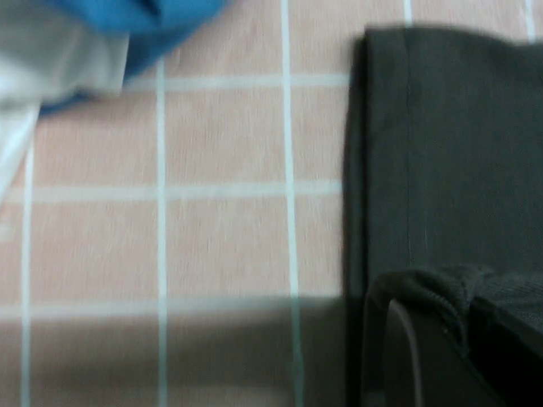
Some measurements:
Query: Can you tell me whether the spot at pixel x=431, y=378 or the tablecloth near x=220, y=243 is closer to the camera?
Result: The spot at pixel x=431, y=378
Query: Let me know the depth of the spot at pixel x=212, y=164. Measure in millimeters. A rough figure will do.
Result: 181 millimeters
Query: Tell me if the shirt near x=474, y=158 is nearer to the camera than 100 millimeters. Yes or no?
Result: No
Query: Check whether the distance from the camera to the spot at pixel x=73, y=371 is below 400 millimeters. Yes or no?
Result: Yes
